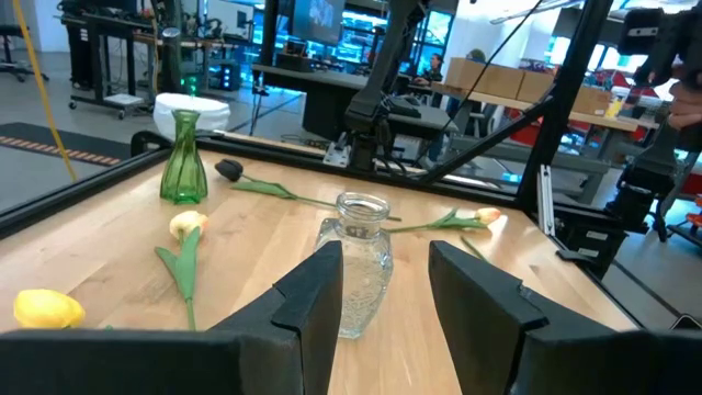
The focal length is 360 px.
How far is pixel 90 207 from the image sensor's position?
1.476 ft

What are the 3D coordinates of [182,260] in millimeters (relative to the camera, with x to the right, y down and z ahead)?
(-173, 60, 357)

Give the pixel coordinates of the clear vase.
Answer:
(362,263)

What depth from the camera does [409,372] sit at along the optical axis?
11.97 inches

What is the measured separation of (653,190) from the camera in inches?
29.18

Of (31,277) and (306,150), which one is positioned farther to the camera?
(306,150)

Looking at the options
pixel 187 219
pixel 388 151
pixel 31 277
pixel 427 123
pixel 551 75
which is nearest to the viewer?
pixel 31 277

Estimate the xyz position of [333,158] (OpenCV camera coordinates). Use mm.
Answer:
(-44, -94, 789)

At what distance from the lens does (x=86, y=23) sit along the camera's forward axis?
357.2cm

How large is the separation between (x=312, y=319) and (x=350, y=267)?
0.20 meters

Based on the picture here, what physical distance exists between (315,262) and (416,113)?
1321mm

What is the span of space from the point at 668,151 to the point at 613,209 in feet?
0.50

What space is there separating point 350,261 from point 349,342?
0.10 m

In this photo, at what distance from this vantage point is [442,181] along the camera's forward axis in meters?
0.79

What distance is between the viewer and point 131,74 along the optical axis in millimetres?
4220

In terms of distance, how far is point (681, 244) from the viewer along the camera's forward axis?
11.135ft

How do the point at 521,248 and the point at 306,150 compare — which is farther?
the point at 306,150

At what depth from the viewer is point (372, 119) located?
70.1 cm
